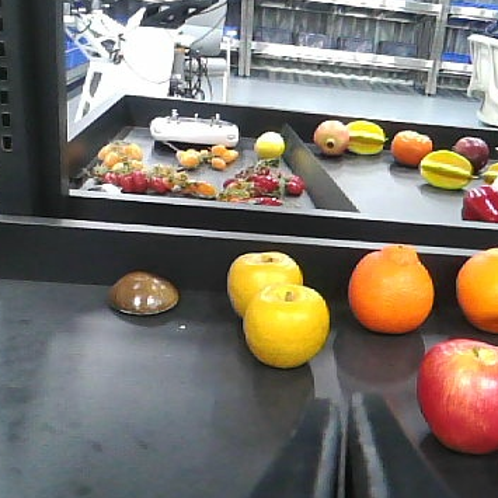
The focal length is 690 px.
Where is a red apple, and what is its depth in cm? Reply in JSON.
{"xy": [474, 386], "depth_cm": 55.1}
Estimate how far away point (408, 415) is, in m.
0.63
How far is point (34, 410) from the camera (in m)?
0.56
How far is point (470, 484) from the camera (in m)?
0.55
